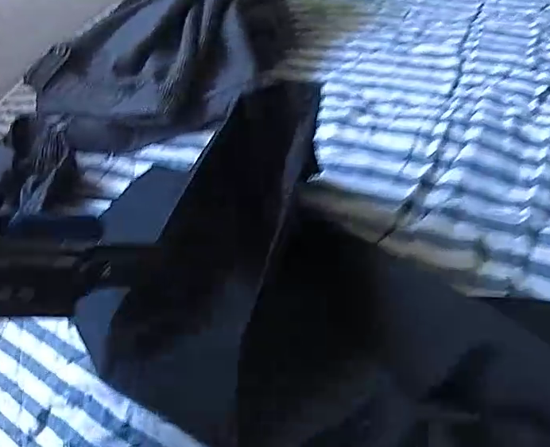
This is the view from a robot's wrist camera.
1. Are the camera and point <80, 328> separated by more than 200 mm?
yes
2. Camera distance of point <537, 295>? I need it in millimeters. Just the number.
212
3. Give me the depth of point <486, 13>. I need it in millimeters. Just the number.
432
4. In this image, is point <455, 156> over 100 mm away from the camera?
yes
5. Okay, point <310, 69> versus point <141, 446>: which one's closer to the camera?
point <141, 446>
